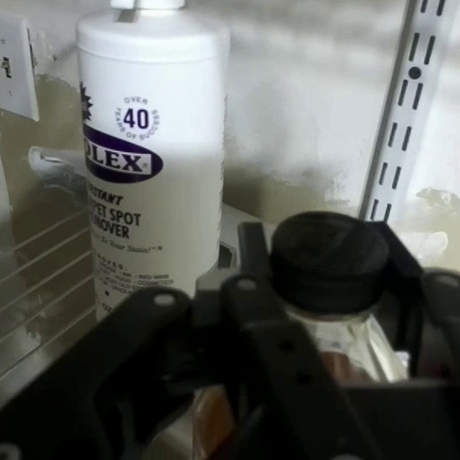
If the camera's near clipping plane were pushed steadily outward, which of the large white Folex bottle located at x=152, y=46 or the black cap located at x=328, y=256 would get clipped first?
the black cap

In this photo, which edge of the black cap located at x=328, y=256 faces toward the large white Folex bottle located at x=152, y=46: left or right?
left

Which has fewer pixel columns between it and the image's left edge: the large white Folex bottle located at x=152, y=46 or the black cap located at x=328, y=256?
the large white Folex bottle

If they were exactly equal in size, which would fill more of the frame: the black cap located at x=328, y=256 or the large white Folex bottle located at x=152, y=46?
the black cap

